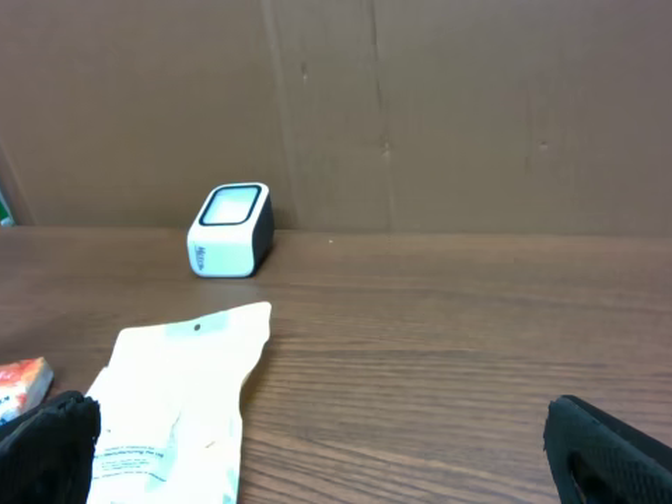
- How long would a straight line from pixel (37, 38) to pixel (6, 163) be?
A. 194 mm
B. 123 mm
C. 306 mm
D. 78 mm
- C.
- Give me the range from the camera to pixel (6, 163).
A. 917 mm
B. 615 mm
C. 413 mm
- A.
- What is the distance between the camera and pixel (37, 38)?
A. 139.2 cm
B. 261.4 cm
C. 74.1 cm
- C.
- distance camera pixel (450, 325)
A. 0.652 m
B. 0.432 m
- B.
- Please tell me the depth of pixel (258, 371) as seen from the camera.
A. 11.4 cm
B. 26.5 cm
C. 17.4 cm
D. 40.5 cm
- D.
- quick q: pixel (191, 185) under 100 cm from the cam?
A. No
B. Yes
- B.
